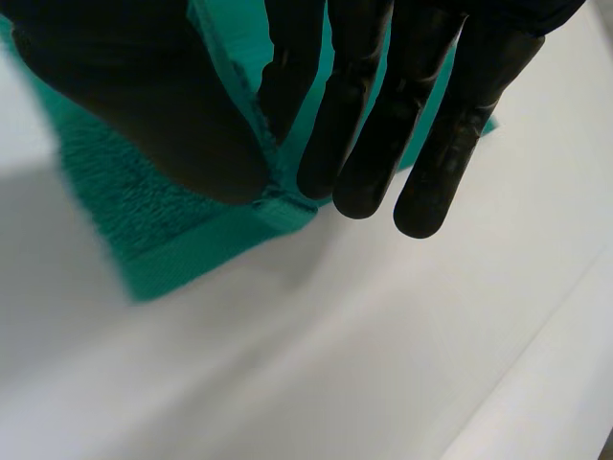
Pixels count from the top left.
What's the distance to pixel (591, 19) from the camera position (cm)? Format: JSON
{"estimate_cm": 50.7}
